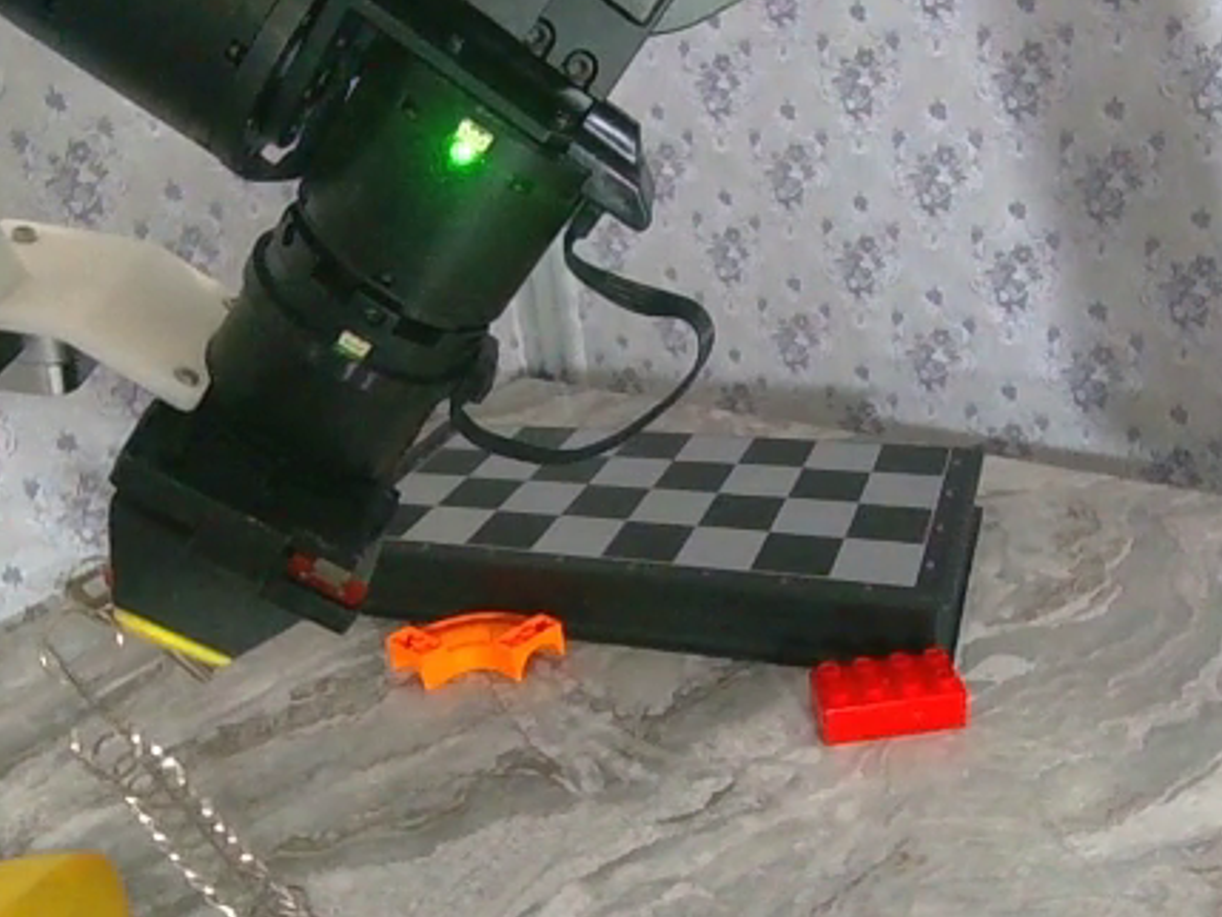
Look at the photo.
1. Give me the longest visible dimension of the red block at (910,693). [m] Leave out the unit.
0.064
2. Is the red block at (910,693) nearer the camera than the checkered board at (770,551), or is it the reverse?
red block
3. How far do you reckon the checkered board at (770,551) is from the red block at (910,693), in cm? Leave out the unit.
11.2
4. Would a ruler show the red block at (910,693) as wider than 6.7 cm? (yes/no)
No.
